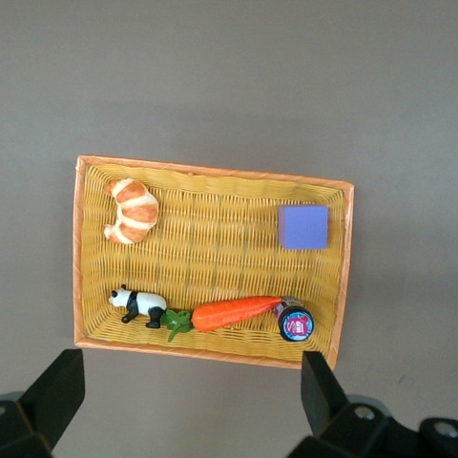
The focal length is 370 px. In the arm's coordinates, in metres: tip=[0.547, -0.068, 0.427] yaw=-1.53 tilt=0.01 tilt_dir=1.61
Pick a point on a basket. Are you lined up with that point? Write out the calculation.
Basket: pixel (211, 248)
Where the gripper would land: (213, 248)
Offset right in the image ≈ -0.003 m
Offset up in the image ≈ -0.001 m
Image right, in the arm's axes = (cos(yaw), sin(yaw)) = (cos(-1.53), sin(-1.53)) = (0.041, -0.999)
Image up, in the arm's axes = (-sin(yaw), cos(yaw)) = (0.999, 0.041)
Move = offset right × image right + offset up × image up = -0.003 × (0.041, -0.999) + (-0.001) × (0.999, 0.041) = (-0.001, 0.003) m
Goal = tip + move = (0.547, -0.068) + (-0.001, 0.003) = (0.546, -0.065) m
Distance to move = √((-0.001)² + 0.003²) = 0.003 m
Lined up (within 0.02 m)? 0.003 < 0.02, so yes
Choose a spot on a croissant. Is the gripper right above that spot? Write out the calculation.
Croissant: pixel (137, 205)
Where the gripper would land: (213, 248)
Offset right in the image ≈ -0.107 m
Offset up in the image ≈ 0.070 m
Image right, in the arm's axes = (cos(yaw), sin(yaw)) = (cos(-1.53), sin(-1.53)) = (0.041, -0.999)
Image up, in the arm's axes = (-sin(yaw), cos(yaw)) = (0.999, 0.041)
Move = offset right × image right + offset up × image up = -0.107 × (0.041, -0.999) + 0.070 × (0.999, 0.041) = (0.066, 0.110) m
Goal = tip + move = (0.547, -0.068) + (0.066, 0.110) = (0.613, 0.042) m
Distance to move = √(0.066² + 0.110²) = 0.128 m
Lined up (within 0.02 m)? 0.128 ≥ 0.02, so no
